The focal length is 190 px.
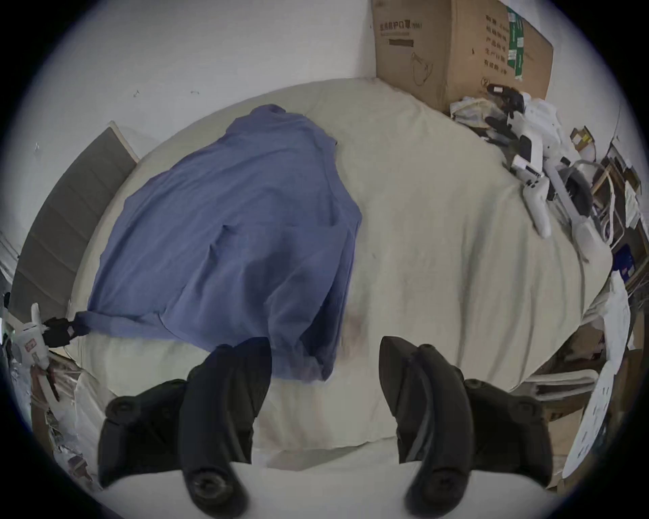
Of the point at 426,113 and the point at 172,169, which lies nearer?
the point at 426,113

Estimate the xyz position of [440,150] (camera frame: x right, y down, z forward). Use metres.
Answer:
(0.211, -0.199, 0.271)

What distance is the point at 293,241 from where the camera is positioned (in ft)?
0.712

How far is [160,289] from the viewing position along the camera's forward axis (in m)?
0.204

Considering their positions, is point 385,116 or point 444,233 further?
point 385,116

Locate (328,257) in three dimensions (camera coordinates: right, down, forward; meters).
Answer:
(0.004, -0.002, 0.191)

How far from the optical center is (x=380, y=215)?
21.4 centimetres

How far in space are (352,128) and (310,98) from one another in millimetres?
324

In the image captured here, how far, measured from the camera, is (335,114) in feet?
1.241

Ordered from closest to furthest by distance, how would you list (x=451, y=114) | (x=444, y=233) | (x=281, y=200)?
1. (x=444, y=233)
2. (x=281, y=200)
3. (x=451, y=114)

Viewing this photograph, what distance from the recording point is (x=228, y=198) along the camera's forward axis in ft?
0.879

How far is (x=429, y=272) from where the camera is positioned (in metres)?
0.174

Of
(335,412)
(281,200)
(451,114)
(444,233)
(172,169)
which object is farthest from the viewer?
(172,169)

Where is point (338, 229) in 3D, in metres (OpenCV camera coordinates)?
(0.015, -0.033, 0.205)

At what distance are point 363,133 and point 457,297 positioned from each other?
0.325m

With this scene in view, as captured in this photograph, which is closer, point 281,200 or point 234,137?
point 281,200

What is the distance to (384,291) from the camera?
0.172m

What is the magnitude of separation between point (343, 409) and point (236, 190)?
31.9cm

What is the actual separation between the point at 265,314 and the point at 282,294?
0.095 feet

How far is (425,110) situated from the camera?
14.55 inches

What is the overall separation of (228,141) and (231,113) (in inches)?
14.15

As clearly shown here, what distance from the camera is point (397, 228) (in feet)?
0.665

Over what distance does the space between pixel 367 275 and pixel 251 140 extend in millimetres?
404
